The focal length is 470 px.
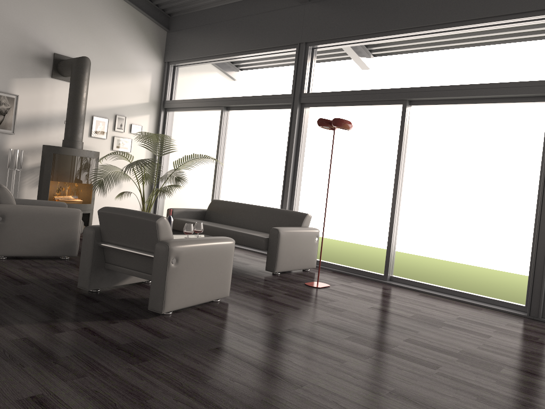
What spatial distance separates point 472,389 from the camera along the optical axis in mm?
2675

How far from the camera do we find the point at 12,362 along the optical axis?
237 cm

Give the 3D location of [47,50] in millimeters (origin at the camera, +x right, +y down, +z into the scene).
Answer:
(-3431, -2059, 7179)

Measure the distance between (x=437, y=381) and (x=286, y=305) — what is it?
1.60 meters

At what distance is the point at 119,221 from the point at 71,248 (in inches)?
67.5

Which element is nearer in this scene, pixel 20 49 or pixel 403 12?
pixel 403 12

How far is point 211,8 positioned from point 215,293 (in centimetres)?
573

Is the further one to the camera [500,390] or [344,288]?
[344,288]

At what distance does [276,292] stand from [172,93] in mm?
5436

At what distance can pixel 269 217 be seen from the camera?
6.28 metres

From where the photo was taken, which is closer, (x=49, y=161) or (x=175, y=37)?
(x=49, y=161)

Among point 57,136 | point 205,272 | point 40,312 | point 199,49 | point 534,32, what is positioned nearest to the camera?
point 40,312

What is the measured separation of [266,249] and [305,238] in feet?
1.83

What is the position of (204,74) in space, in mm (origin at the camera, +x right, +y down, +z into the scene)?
(-1375, -2256, 9556)

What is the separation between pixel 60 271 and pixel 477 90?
15.3 ft

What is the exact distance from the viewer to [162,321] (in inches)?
129

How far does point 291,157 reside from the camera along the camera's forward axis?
21.9 feet

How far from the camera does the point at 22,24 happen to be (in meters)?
6.88

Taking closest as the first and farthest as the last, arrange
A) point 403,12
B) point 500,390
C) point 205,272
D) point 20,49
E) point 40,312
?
1. point 500,390
2. point 40,312
3. point 205,272
4. point 403,12
5. point 20,49

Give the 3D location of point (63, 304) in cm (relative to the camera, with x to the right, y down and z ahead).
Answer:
(-152, 86, 342)

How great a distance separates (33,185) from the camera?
720 cm

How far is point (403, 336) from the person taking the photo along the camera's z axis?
355cm

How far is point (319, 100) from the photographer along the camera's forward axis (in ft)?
21.2
